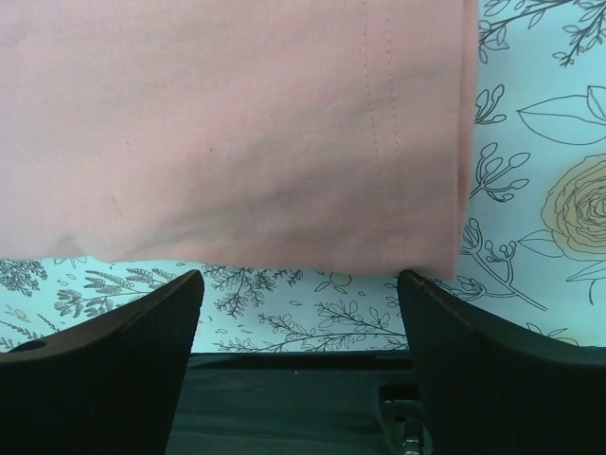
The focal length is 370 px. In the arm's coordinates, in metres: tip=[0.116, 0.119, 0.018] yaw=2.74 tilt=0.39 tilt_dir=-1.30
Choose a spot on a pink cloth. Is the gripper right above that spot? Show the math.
Pink cloth: at (244, 133)
Where the gripper would land: (306, 263)
Gap right in the picture ≈ -0.023 m
Gap up in the picture ≈ 0.054 m
Picture right, in the arm's axes = (cos(yaw), sin(yaw)) = (cos(2.74), sin(2.74)) = (-0.920, 0.391)
Picture up, in the arm's axes = (-sin(yaw), cos(yaw)) = (-0.391, -0.920)
Move = gap right × picture right + gap up × picture up = -0.023 × (-0.920, 0.391) + 0.054 × (-0.391, -0.920) = (0.000, -0.059) m
Goal = tip + move = (0.116, 0.119) + (0.000, -0.059) = (0.116, 0.060) m
Distance to move = √(0.000² + (-0.059)²) = 0.059 m
Lined up (within 0.02 m)? 0.059 ≥ 0.02, so no
